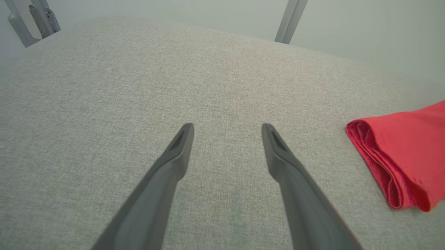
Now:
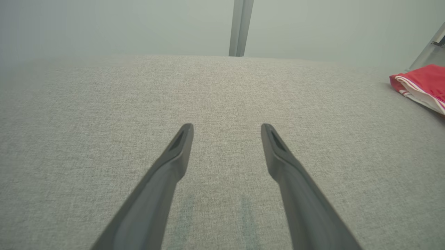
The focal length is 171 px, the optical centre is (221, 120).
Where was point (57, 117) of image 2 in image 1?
[146, 59]
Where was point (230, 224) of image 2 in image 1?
hidden
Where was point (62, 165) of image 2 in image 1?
[153, 90]
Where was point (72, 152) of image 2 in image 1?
[160, 84]
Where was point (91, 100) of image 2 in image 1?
[170, 53]
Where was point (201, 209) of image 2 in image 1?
[254, 141]
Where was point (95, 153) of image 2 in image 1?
[177, 88]
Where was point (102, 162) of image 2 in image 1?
[183, 95]
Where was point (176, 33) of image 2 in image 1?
[230, 15]
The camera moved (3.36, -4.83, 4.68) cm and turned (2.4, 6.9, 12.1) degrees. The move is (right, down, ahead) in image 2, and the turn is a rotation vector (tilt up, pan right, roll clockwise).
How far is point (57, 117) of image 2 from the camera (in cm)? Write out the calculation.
Same point in image 1: (146, 59)
Lens distortion: too large to triangulate
Depth ≈ 18.8 cm
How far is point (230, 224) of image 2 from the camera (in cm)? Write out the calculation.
Same point in image 1: hidden, so can't triangulate
Depth ≈ 13.2 cm
